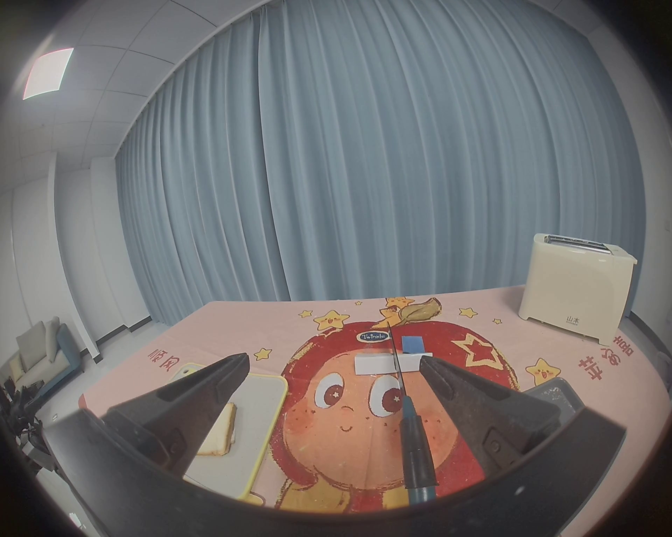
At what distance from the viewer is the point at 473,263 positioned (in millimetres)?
769

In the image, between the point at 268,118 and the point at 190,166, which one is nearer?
the point at 268,118

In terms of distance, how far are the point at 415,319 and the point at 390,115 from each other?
884 millimetres

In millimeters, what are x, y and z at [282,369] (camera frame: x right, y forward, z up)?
(-92, 283, -174)

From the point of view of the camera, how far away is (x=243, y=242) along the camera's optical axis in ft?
3.549

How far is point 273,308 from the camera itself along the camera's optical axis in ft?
1.699

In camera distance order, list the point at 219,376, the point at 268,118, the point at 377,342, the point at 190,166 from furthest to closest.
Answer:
the point at 190,166, the point at 268,118, the point at 377,342, the point at 219,376

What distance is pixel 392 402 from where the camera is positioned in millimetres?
195

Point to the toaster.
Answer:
(576, 287)

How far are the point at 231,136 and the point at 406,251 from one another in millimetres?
1244

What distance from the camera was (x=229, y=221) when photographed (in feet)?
3.616

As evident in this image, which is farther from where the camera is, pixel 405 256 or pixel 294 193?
pixel 294 193

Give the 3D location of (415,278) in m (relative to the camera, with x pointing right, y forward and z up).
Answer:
(0.408, 0.884, -0.052)

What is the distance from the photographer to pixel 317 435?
0.166 metres

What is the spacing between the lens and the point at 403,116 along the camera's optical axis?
661mm

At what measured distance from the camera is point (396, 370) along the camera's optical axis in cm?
23.9

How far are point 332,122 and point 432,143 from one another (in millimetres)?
487

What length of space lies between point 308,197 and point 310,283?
489mm
